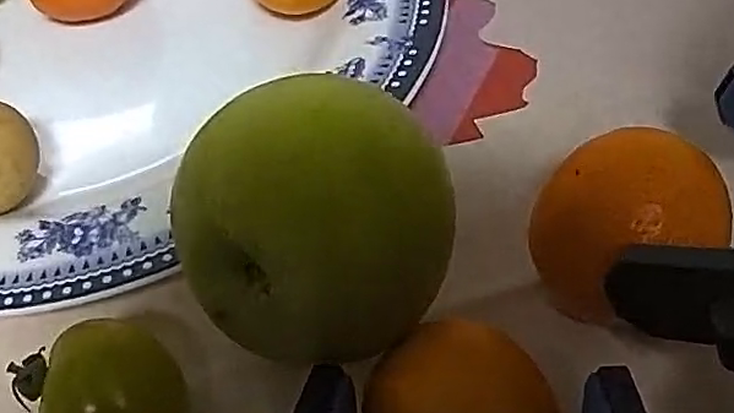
Would a block dropped immediately to the image-left of the green fruit at (310, 195) crowd the space between the green fruit at (310, 195) and the orange at (637, 184)?

no

If this photo were flipped top-to-bottom, which side of the green fruit at (310, 195) would the orange at (637, 184) be on: right or left?

right

